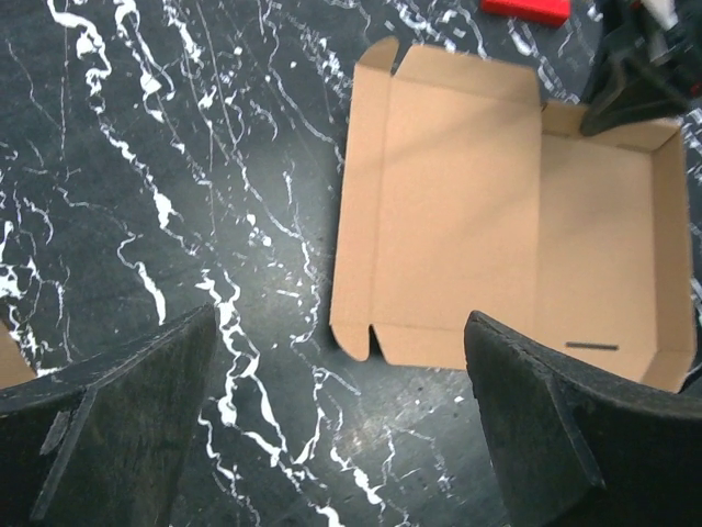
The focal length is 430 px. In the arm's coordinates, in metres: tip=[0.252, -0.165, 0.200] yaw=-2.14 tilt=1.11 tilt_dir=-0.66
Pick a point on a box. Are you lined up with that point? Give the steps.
Box: pixel (480, 205)
Where the gripper would land if it went straight down: (298, 345)
Error right in the picture ≈ 0.142 m
Error up in the picture ≈ 0.111 m
Picture right, in the arm's axes = (cos(yaw), sin(yaw)) = (cos(-2.14), sin(-2.14)) = (-0.539, -0.842)
Picture up, in the arm's axes = (-sin(yaw), cos(yaw)) = (0.842, -0.539)
Move = error right × picture right + error up × picture up = 0.142 × (-0.539, -0.842) + 0.111 × (0.842, -0.539) = (0.017, -0.179) m
New position = tip + move = (0.252, -0.165) + (0.017, -0.179) = (0.269, -0.344) m
Distance to move = √(0.017² + (-0.179)²) = 0.180 m
Lined up (within 0.02 m)? 0.180 ≥ 0.02, so no
